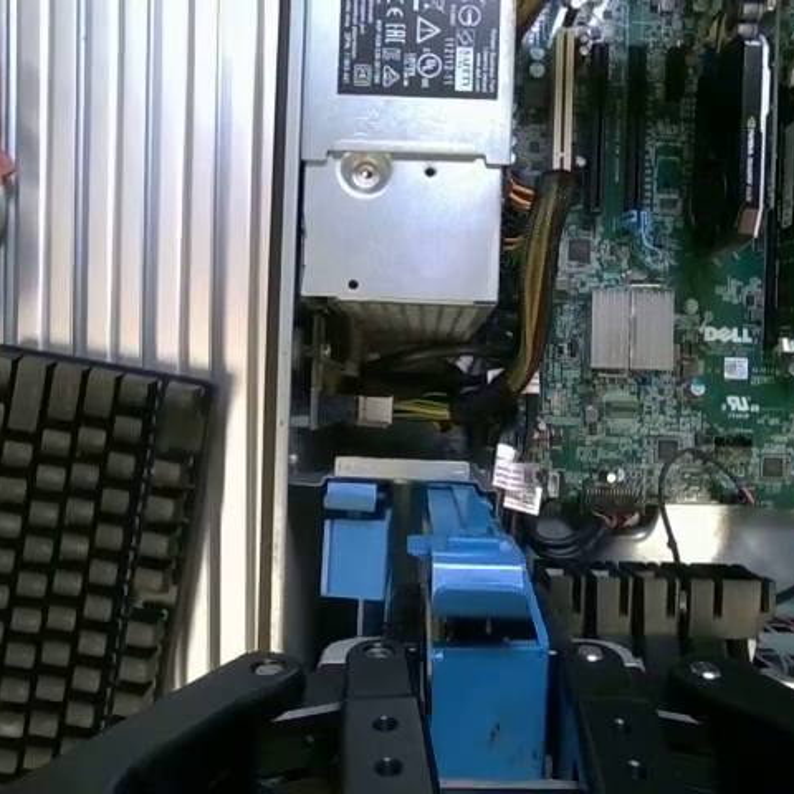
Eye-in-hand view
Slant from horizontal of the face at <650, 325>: 8 degrees
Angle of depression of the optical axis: 86 degrees
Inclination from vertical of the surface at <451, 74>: 88 degrees
